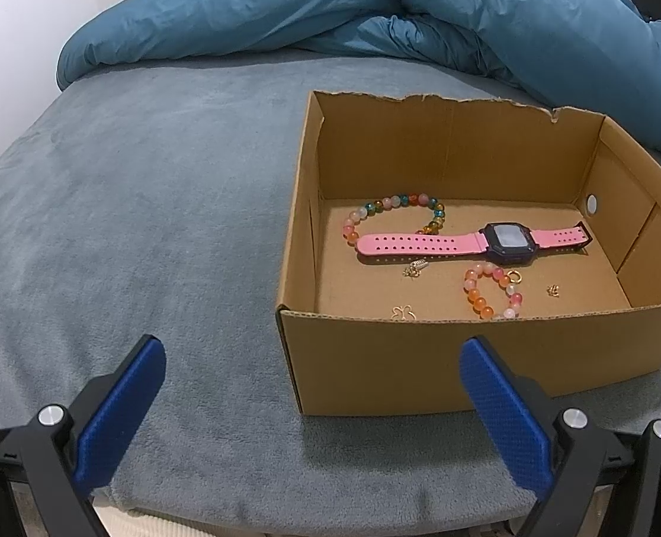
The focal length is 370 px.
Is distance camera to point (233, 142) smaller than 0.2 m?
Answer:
No.
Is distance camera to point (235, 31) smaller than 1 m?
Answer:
Yes.
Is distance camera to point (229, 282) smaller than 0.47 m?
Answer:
Yes.
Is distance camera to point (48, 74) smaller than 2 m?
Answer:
Yes.
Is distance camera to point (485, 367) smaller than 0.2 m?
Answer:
Yes.
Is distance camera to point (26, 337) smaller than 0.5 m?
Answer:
Yes.
